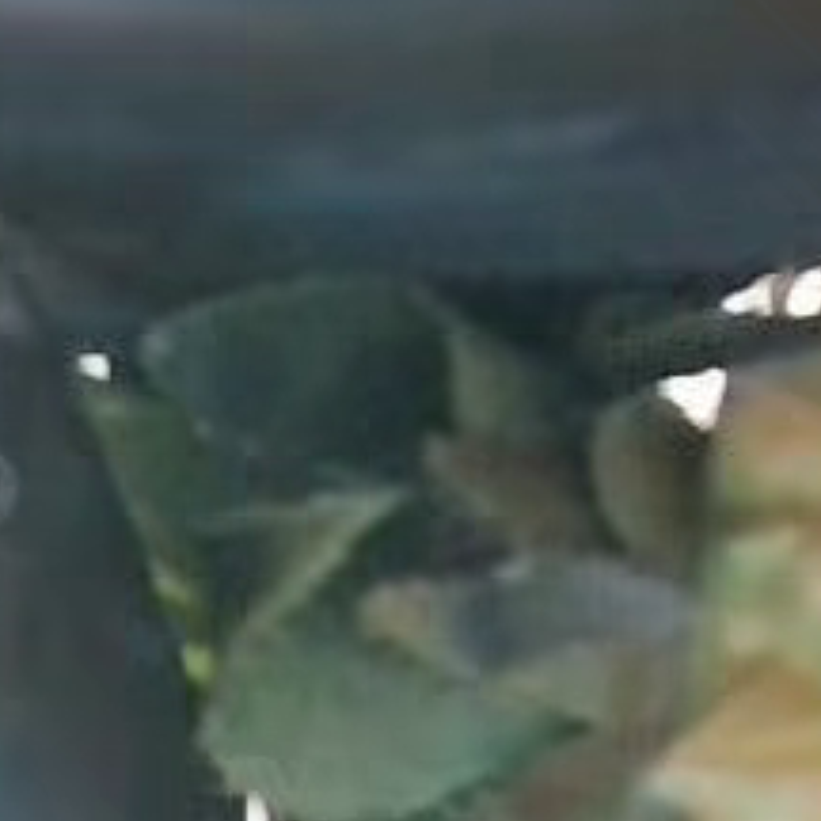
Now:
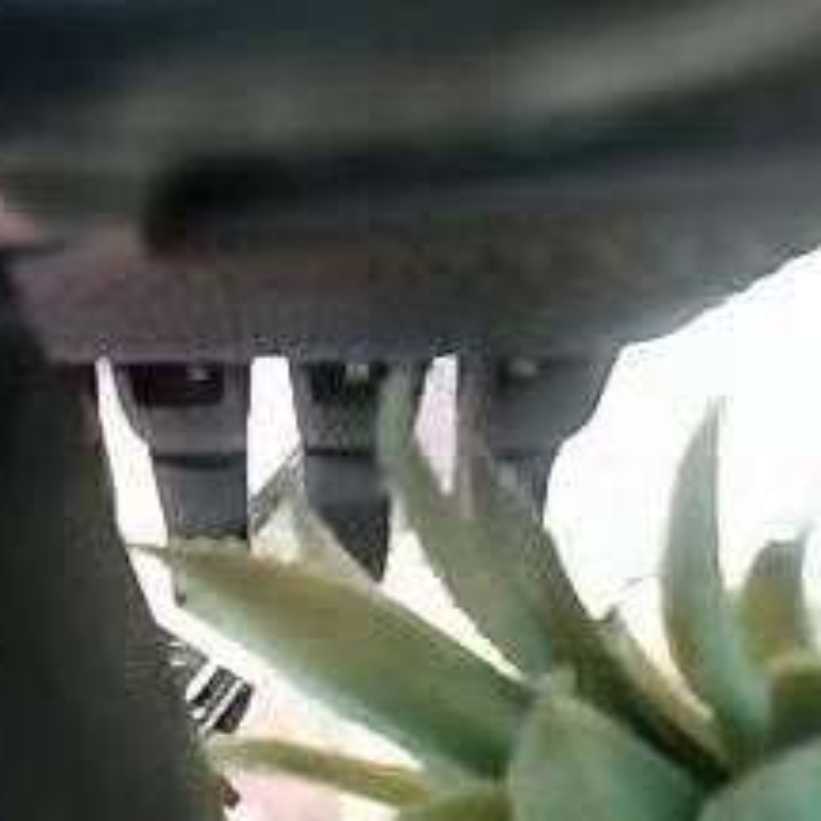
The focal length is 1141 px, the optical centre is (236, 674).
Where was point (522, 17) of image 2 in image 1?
on the gripper
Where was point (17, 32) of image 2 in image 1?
on the gripper
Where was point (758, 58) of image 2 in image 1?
on the gripper
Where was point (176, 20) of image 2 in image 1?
on the gripper
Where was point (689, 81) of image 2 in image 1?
on the gripper
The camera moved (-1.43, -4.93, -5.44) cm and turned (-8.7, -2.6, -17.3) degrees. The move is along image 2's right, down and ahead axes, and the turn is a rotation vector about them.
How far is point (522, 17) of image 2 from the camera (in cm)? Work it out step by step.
Match in image 1: it moves with the camera, so can't triangulate
Depth ≈ 4.5 cm
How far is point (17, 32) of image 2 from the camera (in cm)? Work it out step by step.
Match in image 1: it moves with the camera, so can't triangulate
Depth ≈ 4.6 cm
